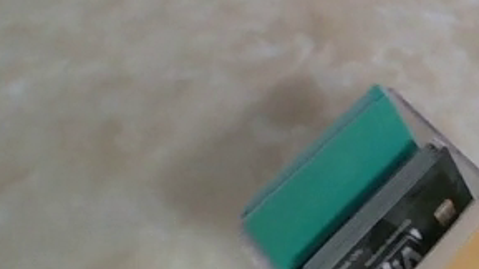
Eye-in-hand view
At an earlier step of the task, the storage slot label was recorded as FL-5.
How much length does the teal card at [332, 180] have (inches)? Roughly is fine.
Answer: 4
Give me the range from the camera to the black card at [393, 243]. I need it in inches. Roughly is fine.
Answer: 11
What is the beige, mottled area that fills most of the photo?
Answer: It is a flat surface with a marbled, stone-like pattern.
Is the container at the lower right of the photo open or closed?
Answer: Open
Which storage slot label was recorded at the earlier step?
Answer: The recorded storage slot label was FL-5.
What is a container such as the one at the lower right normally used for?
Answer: It is normally used for holding and organizing small items.
